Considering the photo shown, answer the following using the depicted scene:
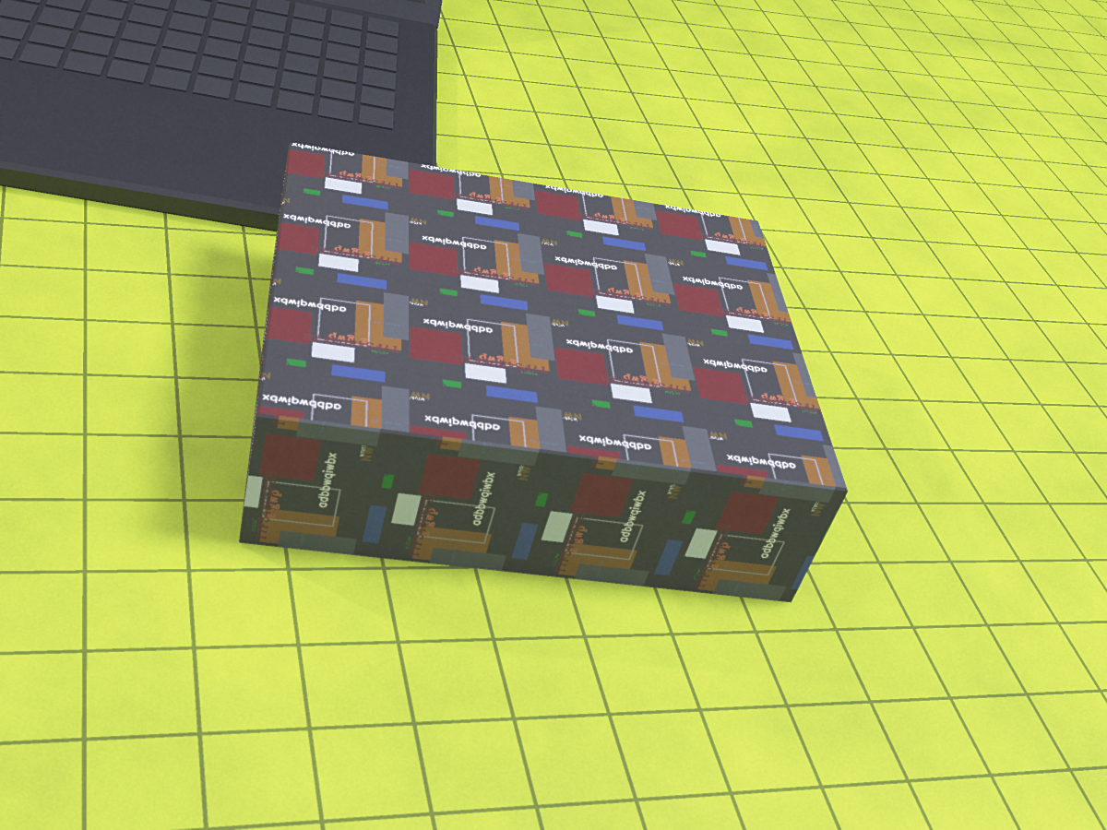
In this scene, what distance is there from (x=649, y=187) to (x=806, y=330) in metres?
0.119

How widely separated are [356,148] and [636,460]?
26.2 cm

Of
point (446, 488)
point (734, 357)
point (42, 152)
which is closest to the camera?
point (446, 488)

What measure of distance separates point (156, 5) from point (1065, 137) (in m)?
0.541

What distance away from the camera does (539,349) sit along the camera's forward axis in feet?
1.630

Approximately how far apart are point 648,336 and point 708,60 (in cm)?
37.8

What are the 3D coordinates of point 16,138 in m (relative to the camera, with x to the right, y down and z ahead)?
(-0.223, -0.115, 0.597)

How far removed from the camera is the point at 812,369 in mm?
630

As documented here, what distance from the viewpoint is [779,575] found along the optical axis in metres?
0.504

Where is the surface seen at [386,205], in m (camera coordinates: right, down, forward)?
(-0.063, -0.079, 0.542)

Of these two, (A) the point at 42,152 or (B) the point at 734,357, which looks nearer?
(B) the point at 734,357

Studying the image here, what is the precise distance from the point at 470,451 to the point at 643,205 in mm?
176

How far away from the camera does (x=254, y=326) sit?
1.841 feet

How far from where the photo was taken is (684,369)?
0.508m

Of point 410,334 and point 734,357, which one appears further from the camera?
point 734,357

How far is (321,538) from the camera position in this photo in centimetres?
47.5

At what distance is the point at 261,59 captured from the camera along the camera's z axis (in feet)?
2.278

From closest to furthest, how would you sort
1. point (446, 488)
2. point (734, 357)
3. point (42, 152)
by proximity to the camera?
point (446, 488)
point (734, 357)
point (42, 152)

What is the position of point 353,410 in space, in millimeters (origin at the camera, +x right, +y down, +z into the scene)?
(-62, -1, 450)

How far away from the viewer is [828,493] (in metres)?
0.480

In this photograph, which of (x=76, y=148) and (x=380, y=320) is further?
(x=76, y=148)

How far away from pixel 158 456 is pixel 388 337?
91mm

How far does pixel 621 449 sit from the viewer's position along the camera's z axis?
467 mm
